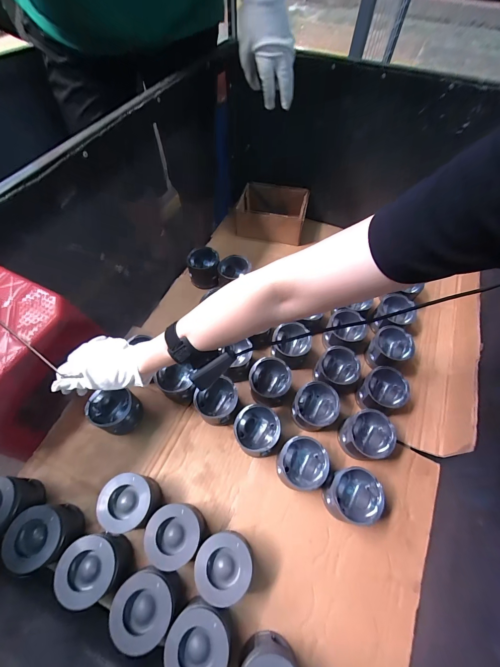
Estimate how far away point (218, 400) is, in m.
0.557
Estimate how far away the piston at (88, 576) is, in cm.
44.5
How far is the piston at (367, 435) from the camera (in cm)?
55.0
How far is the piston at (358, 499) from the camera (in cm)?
50.3
